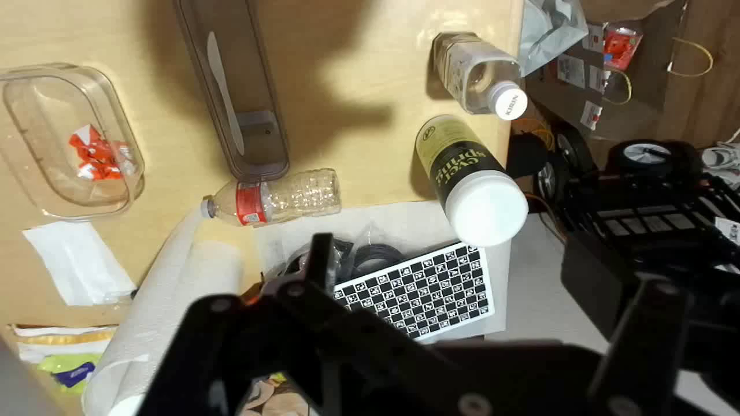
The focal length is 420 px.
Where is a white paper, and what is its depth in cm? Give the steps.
Pixel: (91, 279)
Opposite edges: (55, 222), (105, 302)
Size in the image = sqrt((105 - 55)^2 + (302 - 222)^2) = 94 px
Physical size: about 16.1 cm
Distance from the camera = focal length * physical size / size in the image = 420 * 16.1 / 94 = 71.9 cm
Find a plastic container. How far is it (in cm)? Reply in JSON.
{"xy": [60, 100], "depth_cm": 55.3}
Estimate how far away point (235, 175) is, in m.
0.618
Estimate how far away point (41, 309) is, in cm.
72.5
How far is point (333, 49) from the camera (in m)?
0.550
